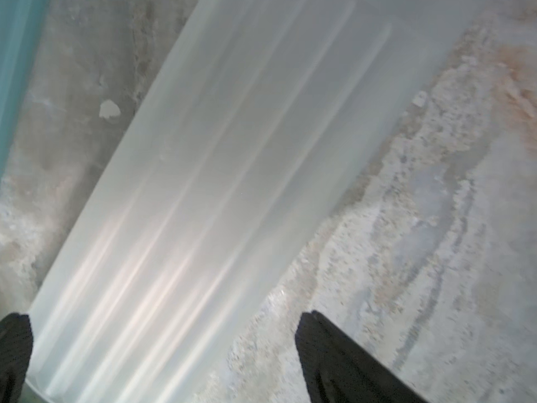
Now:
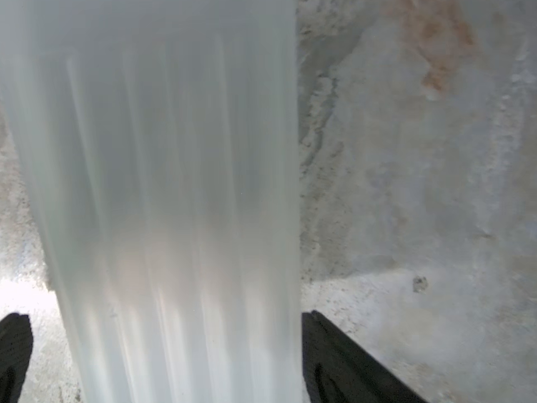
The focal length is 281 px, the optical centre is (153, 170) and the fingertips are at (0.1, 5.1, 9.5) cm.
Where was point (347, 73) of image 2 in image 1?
[482, 173]
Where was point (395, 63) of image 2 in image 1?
[521, 159]
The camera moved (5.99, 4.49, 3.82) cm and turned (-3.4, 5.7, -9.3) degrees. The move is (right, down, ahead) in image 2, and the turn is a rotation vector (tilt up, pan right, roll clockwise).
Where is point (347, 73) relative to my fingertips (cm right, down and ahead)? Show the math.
In image 1: (482, 173)
Lens distortion: small
With the camera's turn undone = (482, 173) rotated by (3.4, -5.7, 9.3) degrees = (419, 202)
Disparity in y = 202 - 73 = 129 px
Pixels from centre = 202 - 170 = 32 px
Depth = (focal length * move down - pixels from centre * move ahead) / disparity = (281 * 4.49 - 32 * 3.82) / 129 = (1261.69 - 122.24) / 129 = 1139.45 / 129 = 8.8 cm
Right of the camera: about 6.1 cm
Down from the camera: about -2.8 cm
From the fingertips = (right, down, depth) - fingertips = (6.1, -2.8, 8.8) - (0.1, 5.1, 9.5) = (6.0, -7.9, -0.7) cm
Between the fingers? no
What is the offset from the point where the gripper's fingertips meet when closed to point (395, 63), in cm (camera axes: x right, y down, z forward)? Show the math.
In image 1: (521, 159)
Lens distortion: small
With the camera's turn undone = (521, 159) rotated by (3.4, -5.7, 9.3) degrees = (452, 195)
Disparity in y = 195 - 63 = 132 px
Pixels from centre = 195 - 170 = 25 px
Depth = (focal length * move down - pixels from centre * move ahead) / disparity = (281 * 4.49 - 25 * 3.82) / 132 = (1261.69 - 95.5) / 132 = 1166.19 / 132 = 8.8 cm
Right of the camera: about 7.6 cm
Down from the camera: about -3.1 cm
From the fingertips = (right, down, depth) - fingertips = (7.6, -3.1, 8.8) - (0.1, 5.1, 9.5) = (7.5, -8.2, -0.7) cm
Between the fingers? no
